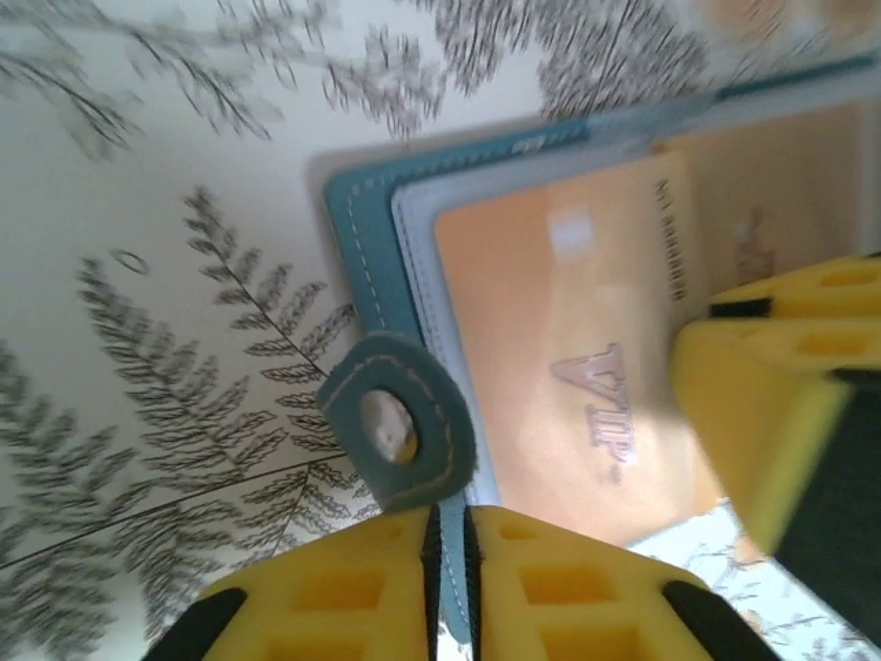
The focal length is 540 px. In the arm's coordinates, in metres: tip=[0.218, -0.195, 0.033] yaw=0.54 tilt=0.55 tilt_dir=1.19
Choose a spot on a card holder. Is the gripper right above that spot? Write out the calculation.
Card holder: pixel (361, 263)
Going straight down, the gripper lands at: (411, 485)
Gap right in the image ≈ -0.009 m
Gap up in the image ≈ 0.046 m
Image right, in the arm's axes = (cos(yaw), sin(yaw)) = (cos(0.54), sin(0.54)) = (0.858, 0.514)
Image up, in the arm's axes = (-sin(yaw), cos(yaw)) = (-0.514, 0.858)
Move = gap right * image right + gap up * image up = -0.009 * (0.858, 0.514) + 0.046 * (-0.514, 0.858) = (-0.031, 0.035) m
New position = tip + move = (0.218, -0.195) + (-0.031, 0.035) = (0.187, -0.160) m
Length of the move = sqrt((-0.031)^2 + 0.035^2) = 0.047 m
Lined up (within 0.02 m)? 0.047 >= 0.02, so no
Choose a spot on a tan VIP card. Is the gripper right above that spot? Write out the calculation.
Tan VIP card: pixel (578, 373)
Going straight down, the gripper lands at: (411, 485)
Gap right in the image ≈ 0.032 m
Gap up in the image ≈ 0.023 m
Image right, in the arm's axes = (cos(yaw), sin(yaw)) = (cos(0.54), sin(0.54)) = (0.858, 0.514)
Image up, in the arm's axes = (-sin(yaw), cos(yaw)) = (-0.514, 0.858)
Move = gap right * image right + gap up * image up = 0.032 * (0.858, 0.514) + 0.023 * (-0.514, 0.858) = (0.016, 0.036) m
New position = tip + move = (0.218, -0.195) + (0.016, 0.036) = (0.234, -0.159) m
Length of the move = sqrt(0.016^2 + 0.036^2) = 0.039 m
Lined up (within 0.02 m)? 0.039 >= 0.02, so no
